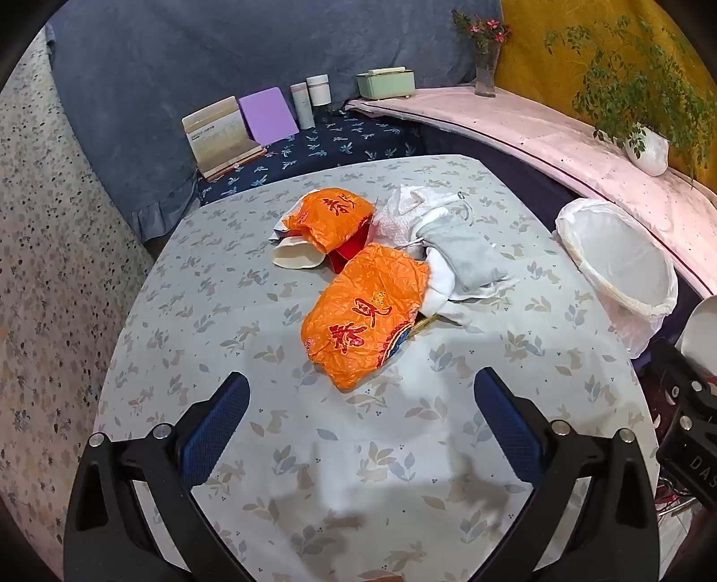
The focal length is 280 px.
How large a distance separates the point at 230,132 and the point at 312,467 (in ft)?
3.300

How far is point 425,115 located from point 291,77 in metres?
0.557

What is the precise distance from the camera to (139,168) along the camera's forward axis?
634 mm

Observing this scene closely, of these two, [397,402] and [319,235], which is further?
[319,235]

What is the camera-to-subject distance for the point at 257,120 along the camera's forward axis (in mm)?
807

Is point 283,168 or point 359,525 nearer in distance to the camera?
point 359,525

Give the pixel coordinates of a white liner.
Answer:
(619, 264)

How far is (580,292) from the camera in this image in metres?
0.247

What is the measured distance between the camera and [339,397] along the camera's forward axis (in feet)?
0.751

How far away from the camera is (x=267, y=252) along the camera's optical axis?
37.7 cm

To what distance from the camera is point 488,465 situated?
16.7 cm

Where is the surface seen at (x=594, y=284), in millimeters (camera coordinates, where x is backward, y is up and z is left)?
(-250, 7, -292)

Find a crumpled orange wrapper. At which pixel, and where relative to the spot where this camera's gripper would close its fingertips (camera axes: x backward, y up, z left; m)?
(363, 314), offset (-0.117, 0.014, -0.004)

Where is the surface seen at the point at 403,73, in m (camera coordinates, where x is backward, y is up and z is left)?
(-0.767, 0.793, -0.163)

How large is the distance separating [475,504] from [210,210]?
66.3cm

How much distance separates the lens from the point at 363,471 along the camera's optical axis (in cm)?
18.2

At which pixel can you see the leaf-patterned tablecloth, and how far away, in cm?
(251,314), 30.5 cm

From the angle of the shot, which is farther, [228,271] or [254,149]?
[254,149]

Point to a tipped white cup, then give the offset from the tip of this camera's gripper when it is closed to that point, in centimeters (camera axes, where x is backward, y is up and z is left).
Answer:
[296, 255], offset (-19.7, 7.7, 7.6)

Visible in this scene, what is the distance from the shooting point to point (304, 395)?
23.4 cm

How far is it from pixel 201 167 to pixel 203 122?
0.169 meters
